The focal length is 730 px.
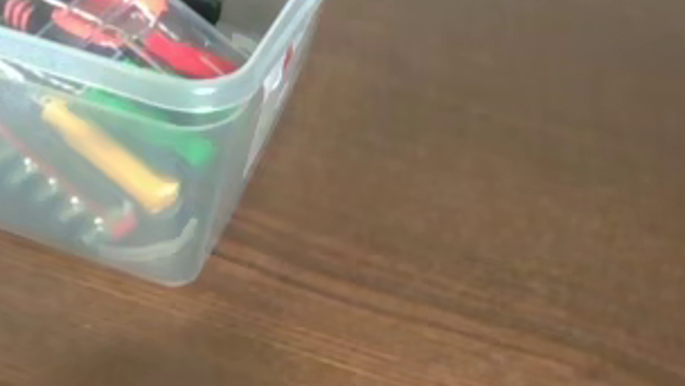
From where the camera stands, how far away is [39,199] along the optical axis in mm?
235

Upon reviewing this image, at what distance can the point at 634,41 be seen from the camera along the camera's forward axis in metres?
0.45

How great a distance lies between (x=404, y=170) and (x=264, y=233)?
0.247ft

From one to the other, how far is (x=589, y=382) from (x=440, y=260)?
0.07 meters

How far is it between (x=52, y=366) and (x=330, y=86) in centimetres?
18.8

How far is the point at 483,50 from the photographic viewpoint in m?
0.41

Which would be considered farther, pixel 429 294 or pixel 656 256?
pixel 656 256

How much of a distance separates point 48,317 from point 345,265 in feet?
0.36

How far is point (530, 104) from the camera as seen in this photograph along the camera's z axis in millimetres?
379

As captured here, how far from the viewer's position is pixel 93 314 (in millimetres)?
242

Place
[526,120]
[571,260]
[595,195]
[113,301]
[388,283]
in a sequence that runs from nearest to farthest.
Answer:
[113,301] → [388,283] → [571,260] → [595,195] → [526,120]

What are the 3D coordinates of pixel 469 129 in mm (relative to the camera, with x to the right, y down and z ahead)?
(59, -30, 356)

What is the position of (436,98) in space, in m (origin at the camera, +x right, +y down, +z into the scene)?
(0.045, -0.046, 0.367)

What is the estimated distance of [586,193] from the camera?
343 mm

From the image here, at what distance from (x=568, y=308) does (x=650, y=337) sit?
0.03 meters

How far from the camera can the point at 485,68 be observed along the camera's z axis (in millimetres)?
393

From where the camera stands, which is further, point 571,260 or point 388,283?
point 571,260

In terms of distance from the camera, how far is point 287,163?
1.026ft

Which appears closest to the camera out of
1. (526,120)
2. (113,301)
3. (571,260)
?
(113,301)

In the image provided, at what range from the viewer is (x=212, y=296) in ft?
0.85

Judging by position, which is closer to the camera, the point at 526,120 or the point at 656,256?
the point at 656,256

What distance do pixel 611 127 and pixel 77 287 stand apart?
272 millimetres

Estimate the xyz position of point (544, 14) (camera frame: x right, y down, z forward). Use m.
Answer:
(0.117, -0.104, 0.445)
